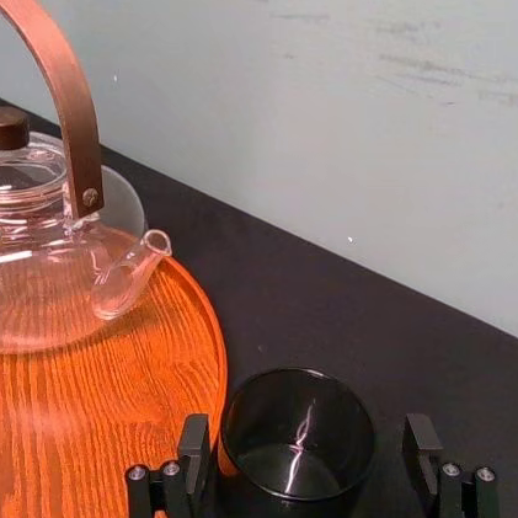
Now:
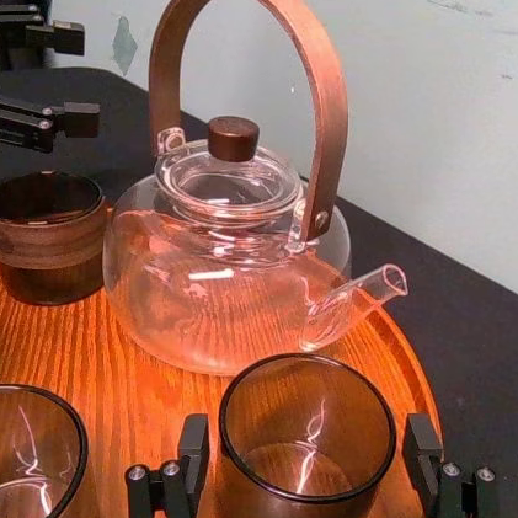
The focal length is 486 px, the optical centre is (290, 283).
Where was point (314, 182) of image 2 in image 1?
[71, 163]
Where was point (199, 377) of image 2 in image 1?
[7, 357]
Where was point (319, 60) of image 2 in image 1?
[47, 50]
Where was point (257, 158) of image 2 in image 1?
[32, 144]
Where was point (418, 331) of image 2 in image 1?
[232, 293]
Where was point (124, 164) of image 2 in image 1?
out of view
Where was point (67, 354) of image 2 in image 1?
out of view
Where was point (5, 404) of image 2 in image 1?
out of view
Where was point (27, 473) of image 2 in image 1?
out of view
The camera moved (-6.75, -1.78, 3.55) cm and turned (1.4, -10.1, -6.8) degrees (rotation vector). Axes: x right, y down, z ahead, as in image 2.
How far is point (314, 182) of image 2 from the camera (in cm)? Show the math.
Match in image 1: (71, 163)
Lens distortion: small
With the camera's turn undone = (71, 163) rotated by (-1.4, 10.1, 6.8) degrees = (182, 163)
Disparity in x = 182 - 314 = -132 px
Pixels from centre = 182 - 290 = -108 px
Depth = (focal length · move right - pixels from centre · move ahead) / disparity = (486 · (-6.75) - (-108) · 3.55) / (-132) = (-3280.5 - (-383.4)) / (-132) = -2897.1 / (-132) = 21.9 cm
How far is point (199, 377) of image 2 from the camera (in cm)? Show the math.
Match in image 1: (7, 357)
Lens distortion: small
With the camera's turn undone = (7, 357) rotated by (-1.4, 10.1, 6.8) degrees = (105, 336)
Disparity in x = 105 - 199 = -94 px
Pixels from centre = 105 - 290 = -185 px
Depth = (focal length · move right - pixels from centre · move ahead) / disparity = (486 · (-6.75) - (-185) · 3.55) / (-94) = (-3280.5 - (-656.75)) / (-94) = -2623.75 / (-94) = 27.9 cm
